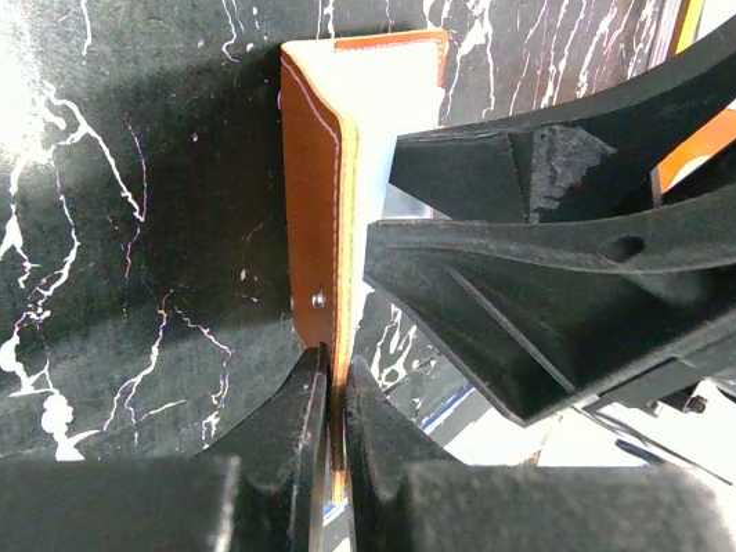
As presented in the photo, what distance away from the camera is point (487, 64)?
10.07 inches

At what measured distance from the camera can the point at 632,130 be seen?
0.170 metres

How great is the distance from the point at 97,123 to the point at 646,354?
0.141 meters

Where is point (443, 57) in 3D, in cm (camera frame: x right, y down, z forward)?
(3.0, -8.8, 22.2)

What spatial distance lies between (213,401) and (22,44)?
5.21 inches

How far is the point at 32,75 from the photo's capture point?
110 millimetres

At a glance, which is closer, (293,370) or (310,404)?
(310,404)

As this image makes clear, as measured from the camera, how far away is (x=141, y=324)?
0.158 meters

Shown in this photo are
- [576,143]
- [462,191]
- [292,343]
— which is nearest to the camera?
[576,143]

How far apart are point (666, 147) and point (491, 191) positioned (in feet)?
0.180

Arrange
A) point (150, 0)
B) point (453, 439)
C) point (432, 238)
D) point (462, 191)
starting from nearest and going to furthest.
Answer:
point (150, 0) → point (432, 238) → point (462, 191) → point (453, 439)

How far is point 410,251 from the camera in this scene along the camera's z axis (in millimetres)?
155

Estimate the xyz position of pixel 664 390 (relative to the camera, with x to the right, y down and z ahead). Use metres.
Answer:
(0.082, 0.032, 0.152)

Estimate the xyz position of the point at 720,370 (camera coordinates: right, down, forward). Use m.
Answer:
(0.090, 0.024, 0.141)

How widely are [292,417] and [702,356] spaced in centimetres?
10.1

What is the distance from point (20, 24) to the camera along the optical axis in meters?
0.105

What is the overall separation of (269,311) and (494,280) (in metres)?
0.090

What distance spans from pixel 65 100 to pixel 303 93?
5.3 centimetres

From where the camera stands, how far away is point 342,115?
10.5 cm

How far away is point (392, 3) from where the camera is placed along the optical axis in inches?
7.41

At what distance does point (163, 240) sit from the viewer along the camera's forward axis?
153 millimetres

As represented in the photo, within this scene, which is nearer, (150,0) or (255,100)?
(150,0)

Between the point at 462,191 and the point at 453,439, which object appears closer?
the point at 462,191
